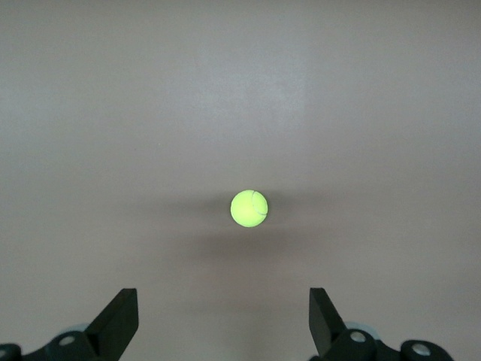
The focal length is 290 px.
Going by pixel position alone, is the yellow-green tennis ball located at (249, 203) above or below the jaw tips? Above.
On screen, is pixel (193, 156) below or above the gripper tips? Above.
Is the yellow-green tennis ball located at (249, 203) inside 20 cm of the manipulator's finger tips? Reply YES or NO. NO.
